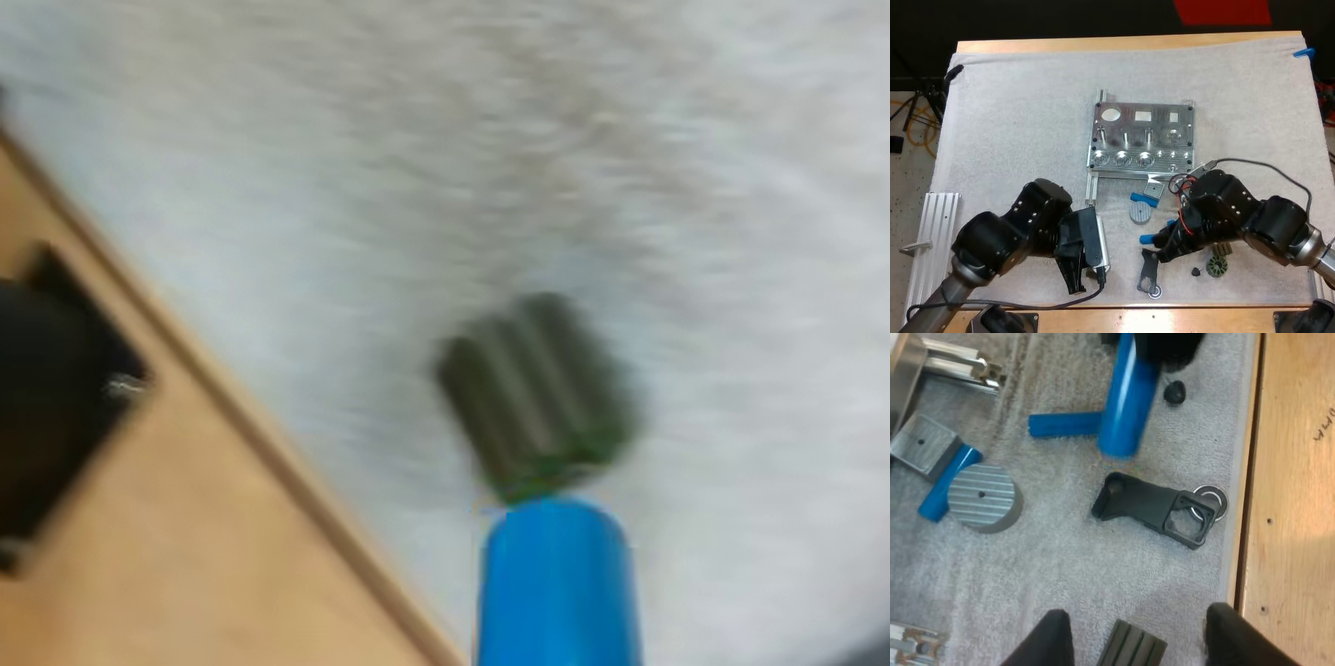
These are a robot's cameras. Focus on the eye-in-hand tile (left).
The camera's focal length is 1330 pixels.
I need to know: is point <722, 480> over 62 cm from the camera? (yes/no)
No
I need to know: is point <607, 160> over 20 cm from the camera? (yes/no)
Yes
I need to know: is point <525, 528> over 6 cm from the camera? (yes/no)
Yes
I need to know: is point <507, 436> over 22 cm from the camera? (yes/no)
Yes
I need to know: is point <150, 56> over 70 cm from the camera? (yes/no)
No
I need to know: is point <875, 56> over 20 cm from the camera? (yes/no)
Yes
